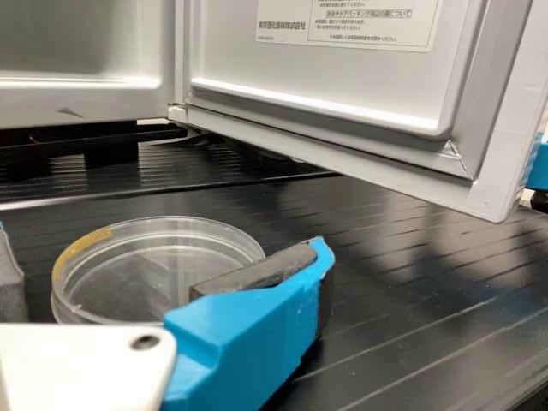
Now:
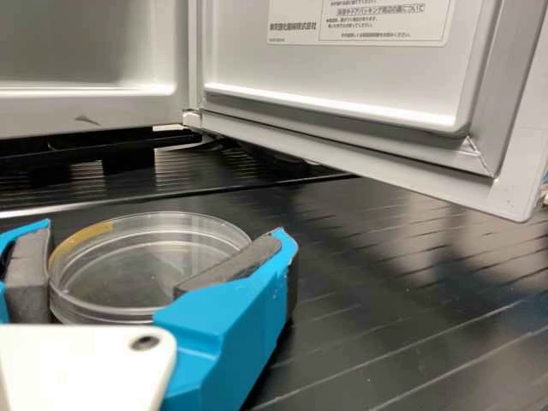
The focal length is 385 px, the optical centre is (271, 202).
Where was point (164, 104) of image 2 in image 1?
[149, 97]
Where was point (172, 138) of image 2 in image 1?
[158, 132]
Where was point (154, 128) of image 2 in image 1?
[138, 122]
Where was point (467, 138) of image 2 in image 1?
[449, 141]
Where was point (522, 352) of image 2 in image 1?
[497, 346]
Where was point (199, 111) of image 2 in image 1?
[185, 106]
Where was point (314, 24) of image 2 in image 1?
[303, 24]
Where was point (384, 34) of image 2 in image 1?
[371, 38]
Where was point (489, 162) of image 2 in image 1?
[469, 165]
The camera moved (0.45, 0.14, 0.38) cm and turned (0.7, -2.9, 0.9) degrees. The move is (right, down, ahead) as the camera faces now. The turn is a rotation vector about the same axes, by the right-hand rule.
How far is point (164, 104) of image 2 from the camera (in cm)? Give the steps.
In image 1: (149, 97)
Lens distortion: small
Without the rotation = (149, 97) rotated by (-0.7, 2.9, -0.9) degrees = (169, 105)
Parallax in x = 169 − 164 = 5 px, too small to triangulate
Depth by eye ≈ 41.0 cm
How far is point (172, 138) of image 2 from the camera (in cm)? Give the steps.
In image 1: (158, 132)
Lens distortion: small
Without the rotation = (158, 132) rotated by (-0.7, 2.9, -0.9) degrees = (178, 139)
Parallax in x = 178 − 172 = 6 px, too small to triangulate
Depth by eye ≈ 41.9 cm
